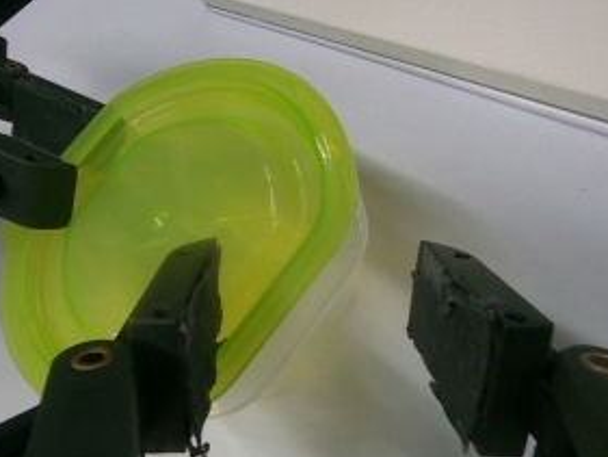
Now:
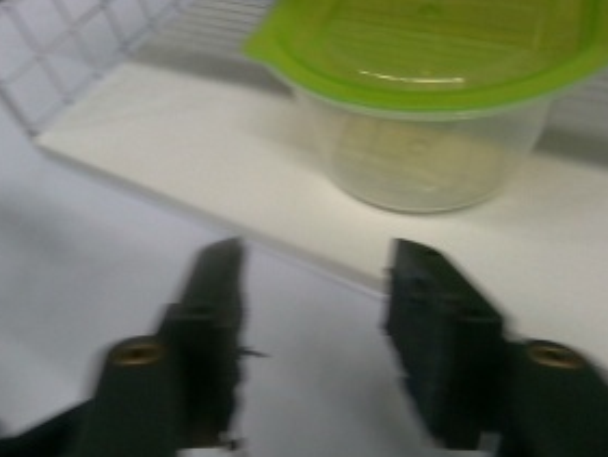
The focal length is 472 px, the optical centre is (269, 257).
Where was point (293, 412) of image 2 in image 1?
[412, 195]
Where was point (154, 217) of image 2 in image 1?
[300, 48]
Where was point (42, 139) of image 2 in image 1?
out of view
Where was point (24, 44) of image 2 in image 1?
out of view
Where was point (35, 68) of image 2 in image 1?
out of view
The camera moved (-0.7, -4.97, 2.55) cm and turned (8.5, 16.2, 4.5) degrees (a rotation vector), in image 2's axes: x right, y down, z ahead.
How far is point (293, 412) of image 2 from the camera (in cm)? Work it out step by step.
Same point in image 1: (412, 195)
Lens distortion: small
Corrected for the turn = (412, 195) rotated by (-8.5, -16.2, -4.5) degrees = (271, 262)
Parallax in y = 262 − 412 = -150 px
Pixels from centre = 262 − 257 = 5 px
Depth = (focal length × move down − pixels from centre × move ahead) ÷ parallax = (472 × (-4.97) − 5 × 2.55) ÷ (-150) = (-2345.84 − 12.75) ÷ (-150) = -2358.59 ÷ (-150) = 15.7 cm
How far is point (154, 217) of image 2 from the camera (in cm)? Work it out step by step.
Same point in image 1: (300, 48)
Lens distortion: small
Corrected for the turn = (300, 48) rotated by (-8.5, -16.2, -4.5) degrees = (153, 127)
Parallax in y = 127 − 217 = -90 px
Pixels from centre = 127 − 257 = -130 px
Depth = (focal length × move down − pixels from centre × move ahead) ÷ parallax = (472 × (-4.97) − (-130) × 2.55) ÷ (-90) = (-2345.84 − (-331.5)) ÷ (-90) = -2014.34 ÷ (-90) = 22.4 cm
